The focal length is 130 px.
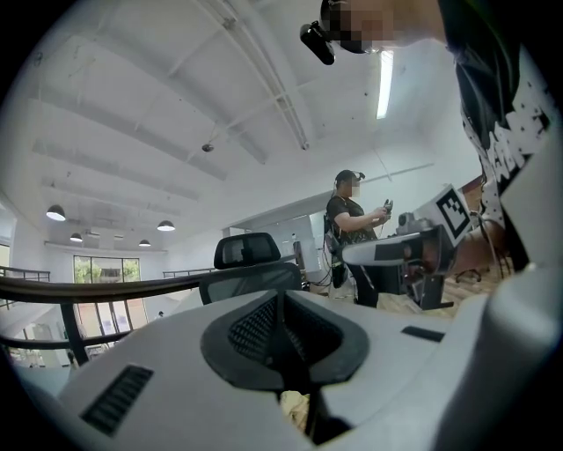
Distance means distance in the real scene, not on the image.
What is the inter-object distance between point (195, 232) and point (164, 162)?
2.716m

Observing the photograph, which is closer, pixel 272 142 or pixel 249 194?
pixel 272 142

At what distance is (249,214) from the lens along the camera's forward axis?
11.602 ft

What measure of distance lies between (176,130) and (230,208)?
245.4 cm

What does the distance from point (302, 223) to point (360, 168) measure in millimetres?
2380

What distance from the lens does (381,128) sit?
7.366ft

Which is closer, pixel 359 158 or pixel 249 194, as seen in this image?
pixel 359 158

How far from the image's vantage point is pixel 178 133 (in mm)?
2082

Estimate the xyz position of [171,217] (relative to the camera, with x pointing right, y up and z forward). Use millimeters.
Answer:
(-4505, 308, 4695)

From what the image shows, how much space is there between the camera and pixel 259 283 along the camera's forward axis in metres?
0.660

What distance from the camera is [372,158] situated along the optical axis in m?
2.337

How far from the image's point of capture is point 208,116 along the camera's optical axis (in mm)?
1832

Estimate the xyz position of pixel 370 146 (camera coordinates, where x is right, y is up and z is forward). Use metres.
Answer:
(2.042, 1.734, 2.357)

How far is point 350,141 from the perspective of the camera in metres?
2.550

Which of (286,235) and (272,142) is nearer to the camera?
(272,142)

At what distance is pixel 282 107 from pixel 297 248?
9.088ft

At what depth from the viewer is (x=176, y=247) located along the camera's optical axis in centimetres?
518.5

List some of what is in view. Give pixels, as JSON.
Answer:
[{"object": "cloth", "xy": [295, 406]}]
